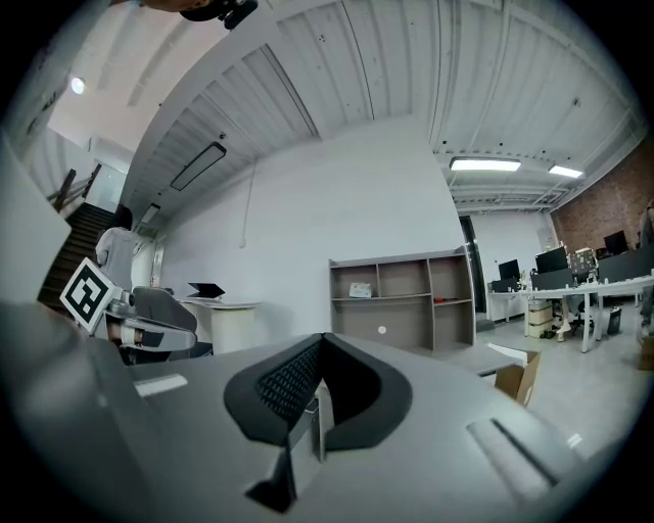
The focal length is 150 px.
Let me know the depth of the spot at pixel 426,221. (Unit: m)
Measured from the camera, the spot at pixel 426,221 is 0.98 meters away.
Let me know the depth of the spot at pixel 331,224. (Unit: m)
Measured from the camera, the spot at pixel 331,224 is 1.22 meters away.
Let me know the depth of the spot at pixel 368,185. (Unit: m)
Measured from the camera, the spot at pixel 368,185 is 1.18 meters away.
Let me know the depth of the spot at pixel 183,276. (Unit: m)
Measured from the camera, the spot at pixel 183,276 is 1.90 meters away.
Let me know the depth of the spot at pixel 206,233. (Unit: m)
Measured from the camera, the spot at pixel 206,233 is 1.83 meters away.
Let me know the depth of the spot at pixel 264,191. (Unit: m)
Measured from the camera, the spot at pixel 264,191 is 1.57 meters away.
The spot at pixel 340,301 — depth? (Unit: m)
From the lens, the spot at pixel 340,301 is about 1.07 meters away.
